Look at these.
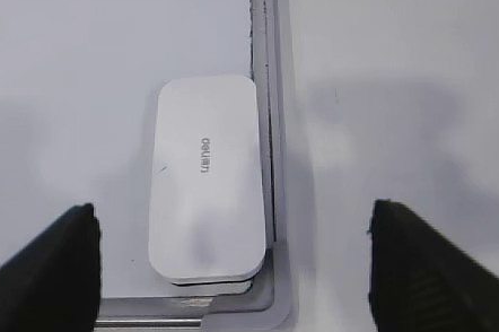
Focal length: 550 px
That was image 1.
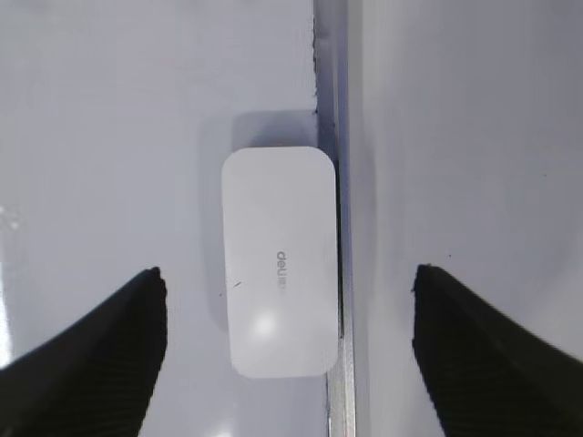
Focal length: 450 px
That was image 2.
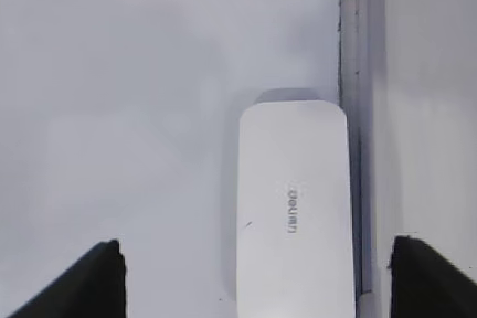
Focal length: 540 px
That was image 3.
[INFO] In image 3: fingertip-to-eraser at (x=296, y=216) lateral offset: 2.5 cm to the right
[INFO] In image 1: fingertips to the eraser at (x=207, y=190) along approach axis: 15.6 cm
